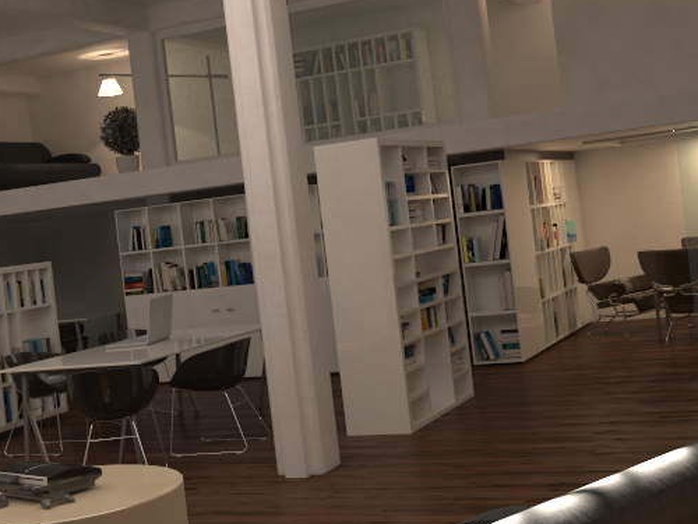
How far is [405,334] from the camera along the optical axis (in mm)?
11999

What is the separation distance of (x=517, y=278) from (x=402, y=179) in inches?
156

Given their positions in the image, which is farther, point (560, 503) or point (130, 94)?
point (130, 94)

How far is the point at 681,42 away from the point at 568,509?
501 inches

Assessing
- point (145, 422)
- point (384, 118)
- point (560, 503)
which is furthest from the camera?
point (384, 118)

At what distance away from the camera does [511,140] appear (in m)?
14.7

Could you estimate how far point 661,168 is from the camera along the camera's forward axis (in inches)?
743

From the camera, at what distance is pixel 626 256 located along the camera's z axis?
19.2 metres

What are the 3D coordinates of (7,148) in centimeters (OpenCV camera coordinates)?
(-603, -200, 2142)

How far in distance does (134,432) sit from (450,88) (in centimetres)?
697

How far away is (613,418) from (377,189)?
2.88 meters

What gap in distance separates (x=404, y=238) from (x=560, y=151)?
7.19 meters

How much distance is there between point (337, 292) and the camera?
455 inches

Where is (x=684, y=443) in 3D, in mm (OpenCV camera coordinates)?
(2546, 1378, 9760)

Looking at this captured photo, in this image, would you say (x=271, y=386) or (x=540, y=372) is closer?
(x=271, y=386)

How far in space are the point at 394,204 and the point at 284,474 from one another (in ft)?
9.96

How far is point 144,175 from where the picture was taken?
16588 mm

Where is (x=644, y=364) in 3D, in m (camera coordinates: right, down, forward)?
(3.30, 1.14, 14.29)

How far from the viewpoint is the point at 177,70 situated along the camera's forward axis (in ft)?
57.4

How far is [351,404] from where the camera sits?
38.0 ft

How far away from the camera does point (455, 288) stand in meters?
13.2

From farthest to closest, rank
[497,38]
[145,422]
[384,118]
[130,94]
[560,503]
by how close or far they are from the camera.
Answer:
[130,94] → [497,38] → [384,118] → [145,422] → [560,503]
